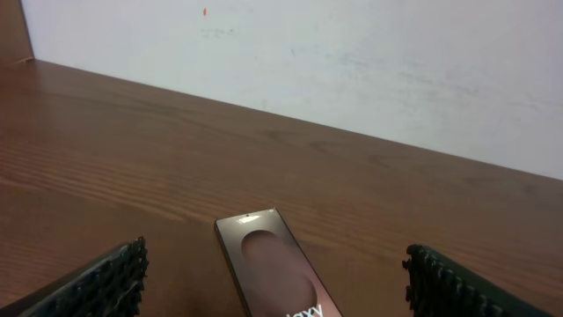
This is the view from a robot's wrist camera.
* **jaw tip to the phone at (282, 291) distance:** 7.3 in
